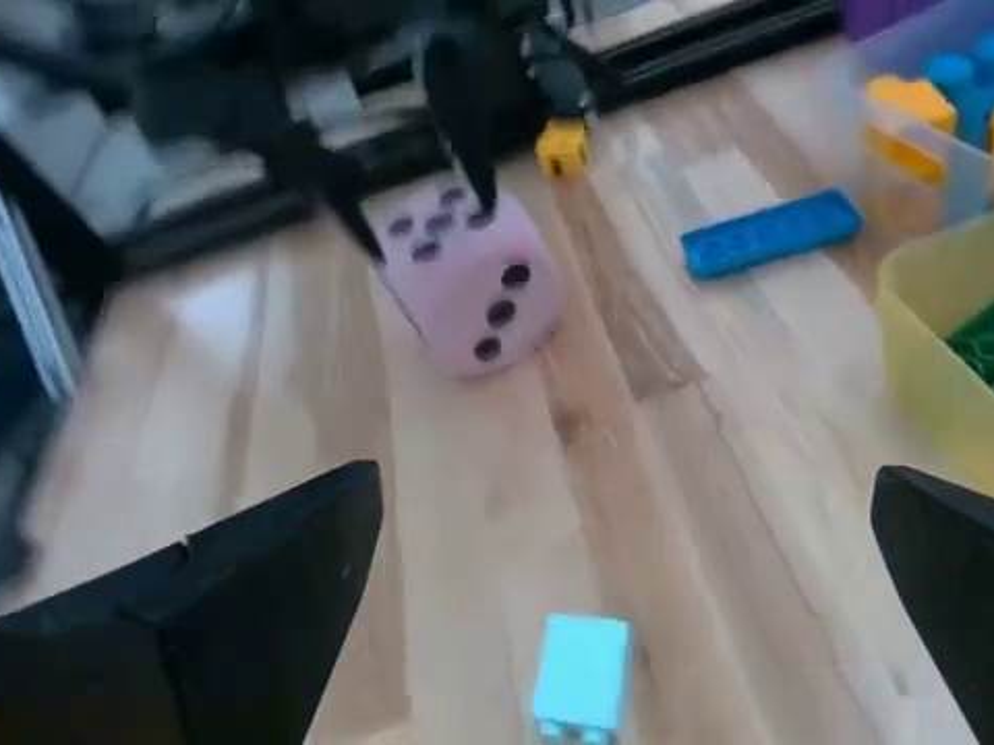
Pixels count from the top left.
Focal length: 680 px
Prompt: right or left: where does the blue block at pixel (808, 224) have to go to get to the pink die?
Response: left

Prompt: Is the pink die more than 4.8 inches wide?
Response: no

